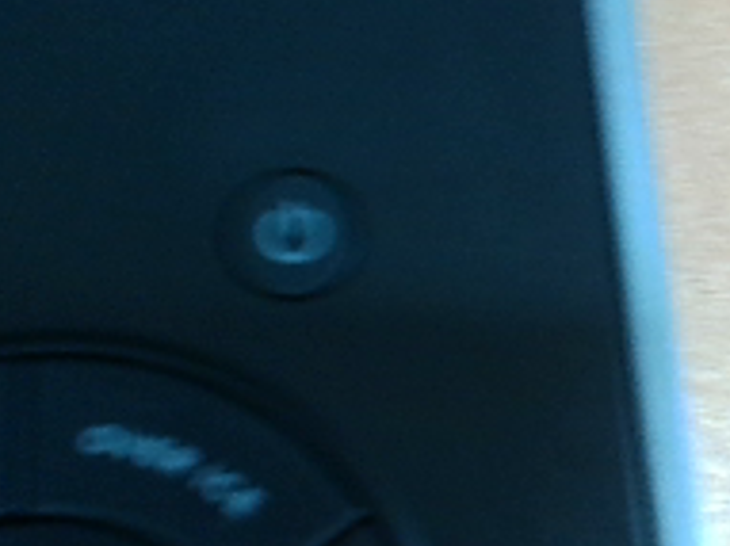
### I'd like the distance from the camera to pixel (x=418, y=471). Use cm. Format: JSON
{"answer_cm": 10.4}

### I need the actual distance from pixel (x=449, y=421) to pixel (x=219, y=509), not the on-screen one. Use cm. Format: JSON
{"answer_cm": 2.1}

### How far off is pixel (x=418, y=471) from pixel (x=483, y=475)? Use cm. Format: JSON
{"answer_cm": 0.6}

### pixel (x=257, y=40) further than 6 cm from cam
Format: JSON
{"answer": true}

